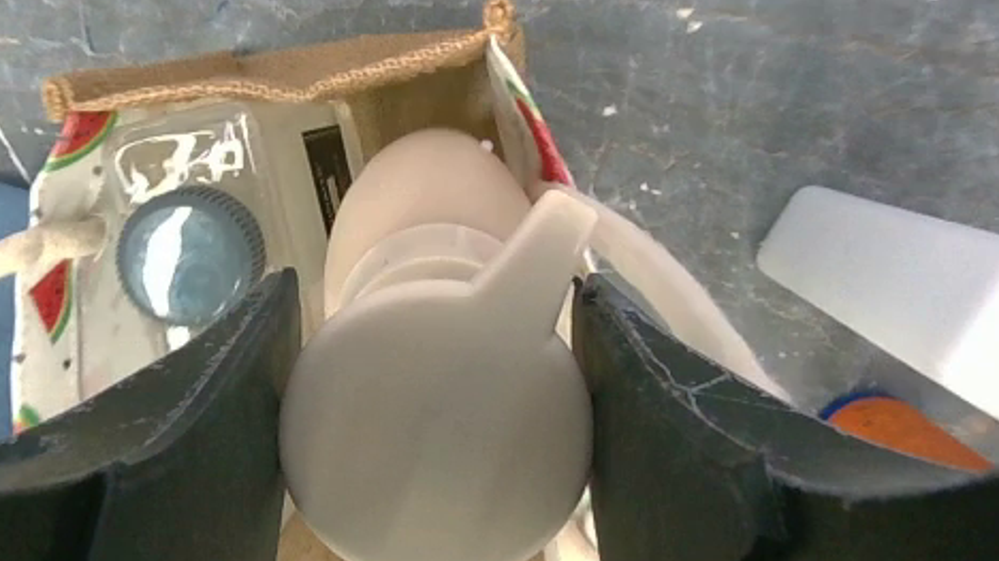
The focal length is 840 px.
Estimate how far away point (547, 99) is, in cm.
37.5
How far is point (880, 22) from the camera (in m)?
0.365
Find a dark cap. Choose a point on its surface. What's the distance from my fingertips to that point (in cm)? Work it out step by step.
Where the fingertips would meet: at (437, 301), depth ≈ 14.9 cm
Dark cap: at (188, 252), depth ≈ 20.5 cm
Forward = object depth − fingertip depth = 20.5 − 14.9 = 5.6 cm
Right of the fingertips ≈ -6.2 cm
Down from the fingertips ≈ -0.6 cm
Straight-line distance = √(forward² + right² + down²) = √(5.6² + (-6.2)² + (-0.6)²) = 8.4 cm
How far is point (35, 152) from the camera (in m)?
0.387
